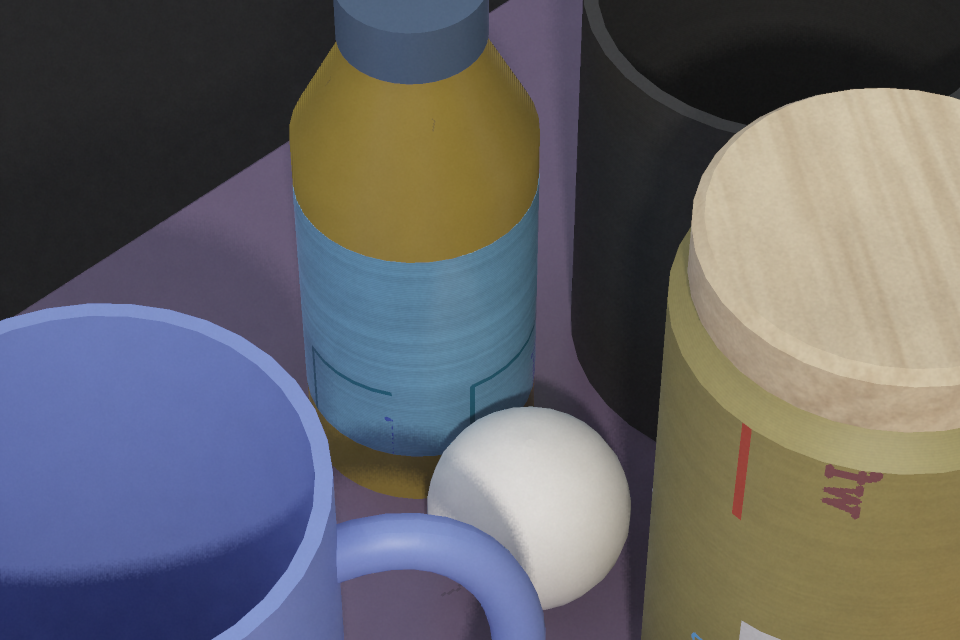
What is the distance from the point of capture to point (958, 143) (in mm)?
441

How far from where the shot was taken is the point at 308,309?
55.6 cm

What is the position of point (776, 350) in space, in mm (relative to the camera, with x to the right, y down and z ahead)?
(47, 5, 413)

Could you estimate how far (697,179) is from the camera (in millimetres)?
526

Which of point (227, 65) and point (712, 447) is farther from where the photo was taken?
point (227, 65)

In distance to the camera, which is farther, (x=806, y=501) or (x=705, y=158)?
(x=705, y=158)

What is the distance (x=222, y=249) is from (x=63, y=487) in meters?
0.146

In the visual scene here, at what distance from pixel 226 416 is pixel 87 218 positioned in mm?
649

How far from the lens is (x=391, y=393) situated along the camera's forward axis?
21.81 inches

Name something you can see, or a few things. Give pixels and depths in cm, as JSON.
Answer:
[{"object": "bottle", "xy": [414, 236], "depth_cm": 51.8}]

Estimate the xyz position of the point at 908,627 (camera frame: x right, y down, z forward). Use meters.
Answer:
(0.074, 0.053, 0.450)

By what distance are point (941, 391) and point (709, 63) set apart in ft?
0.693

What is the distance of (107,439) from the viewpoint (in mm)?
487

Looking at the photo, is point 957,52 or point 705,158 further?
point 957,52

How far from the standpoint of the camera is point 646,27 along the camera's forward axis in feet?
1.923

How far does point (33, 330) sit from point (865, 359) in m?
0.148

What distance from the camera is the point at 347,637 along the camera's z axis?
55.5 centimetres

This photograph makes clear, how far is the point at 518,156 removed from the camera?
0.521m
